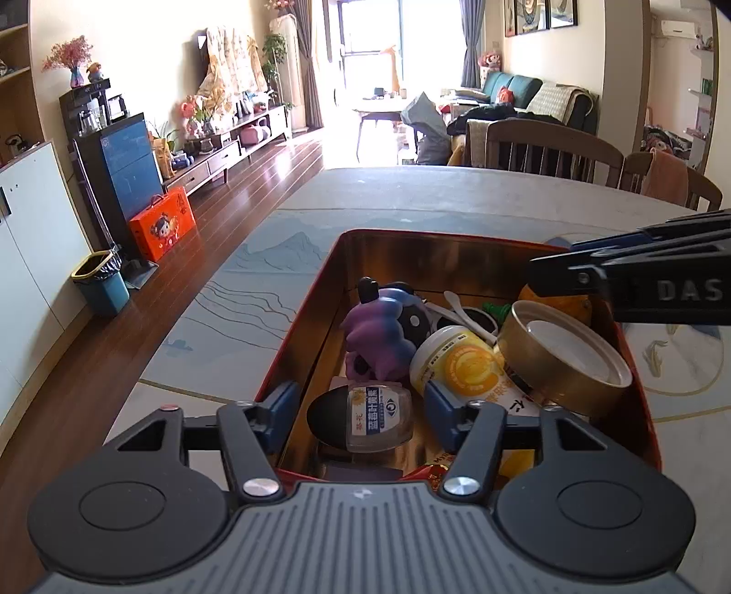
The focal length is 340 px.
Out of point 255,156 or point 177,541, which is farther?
point 255,156

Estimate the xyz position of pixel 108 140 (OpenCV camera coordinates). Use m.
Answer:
(-1.415, -0.921, 1.352)

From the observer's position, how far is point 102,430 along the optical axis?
96.6 centimetres

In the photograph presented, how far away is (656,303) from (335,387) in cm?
16.5

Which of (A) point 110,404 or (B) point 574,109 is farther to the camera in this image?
(B) point 574,109

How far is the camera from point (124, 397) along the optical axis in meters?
1.09

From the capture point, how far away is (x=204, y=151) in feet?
8.19

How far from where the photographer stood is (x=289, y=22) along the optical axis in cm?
312.8

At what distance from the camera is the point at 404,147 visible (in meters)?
2.76

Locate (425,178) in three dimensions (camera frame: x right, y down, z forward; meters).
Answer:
(0.097, -0.196, 0.498)

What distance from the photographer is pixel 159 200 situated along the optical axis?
1831 mm

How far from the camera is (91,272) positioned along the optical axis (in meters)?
1.26

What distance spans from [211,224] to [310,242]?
6.899ft

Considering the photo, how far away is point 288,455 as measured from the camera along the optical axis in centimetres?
17.6

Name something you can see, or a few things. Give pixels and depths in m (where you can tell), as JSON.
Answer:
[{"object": "broad desk", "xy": [411, 192], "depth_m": 0.454}, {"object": "small clear bottle", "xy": [379, 418]}, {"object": "red rectangular tin", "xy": [311, 320], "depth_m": 0.198}]

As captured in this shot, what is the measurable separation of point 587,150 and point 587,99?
1143 millimetres

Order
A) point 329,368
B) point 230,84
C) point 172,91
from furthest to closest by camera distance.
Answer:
point 230,84 → point 172,91 → point 329,368

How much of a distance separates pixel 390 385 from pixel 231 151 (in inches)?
124.81
